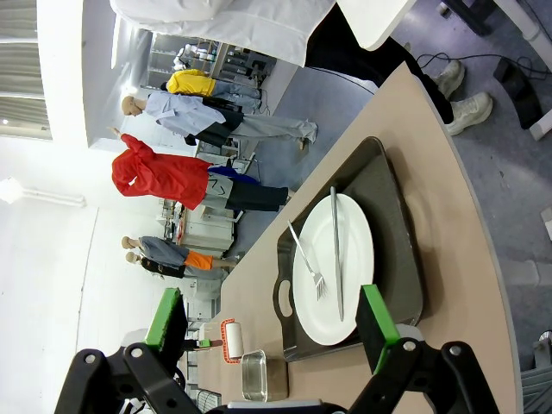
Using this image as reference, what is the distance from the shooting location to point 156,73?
5666 mm

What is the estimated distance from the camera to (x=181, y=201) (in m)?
2.382

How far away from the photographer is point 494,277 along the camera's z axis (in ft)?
0.855

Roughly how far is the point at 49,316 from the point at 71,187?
7.650 ft

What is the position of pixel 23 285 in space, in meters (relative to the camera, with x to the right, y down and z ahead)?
(-4.361, 1.241, 4.026)

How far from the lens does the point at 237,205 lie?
2.492 metres

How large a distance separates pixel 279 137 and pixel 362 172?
2089 millimetres

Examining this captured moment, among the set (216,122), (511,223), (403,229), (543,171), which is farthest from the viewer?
(216,122)

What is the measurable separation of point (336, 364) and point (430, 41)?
1670 millimetres

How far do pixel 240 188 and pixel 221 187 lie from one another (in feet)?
0.504

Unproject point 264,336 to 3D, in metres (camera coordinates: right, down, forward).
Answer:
(-0.034, 0.331, 0.799)

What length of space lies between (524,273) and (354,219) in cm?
40.4

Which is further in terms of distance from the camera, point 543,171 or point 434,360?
point 543,171

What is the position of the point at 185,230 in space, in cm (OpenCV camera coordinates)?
(-111.4, 20.6, 372.7)

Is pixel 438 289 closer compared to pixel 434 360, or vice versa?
pixel 434 360

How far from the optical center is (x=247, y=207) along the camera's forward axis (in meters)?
2.535

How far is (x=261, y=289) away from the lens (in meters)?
0.880

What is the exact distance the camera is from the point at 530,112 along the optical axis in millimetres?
860

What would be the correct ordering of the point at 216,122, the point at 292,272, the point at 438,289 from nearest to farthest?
the point at 438,289, the point at 292,272, the point at 216,122

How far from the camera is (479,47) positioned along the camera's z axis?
1.079 meters

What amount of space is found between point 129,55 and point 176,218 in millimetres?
3110

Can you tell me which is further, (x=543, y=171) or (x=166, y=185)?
(x=166, y=185)

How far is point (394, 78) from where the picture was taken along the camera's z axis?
461mm
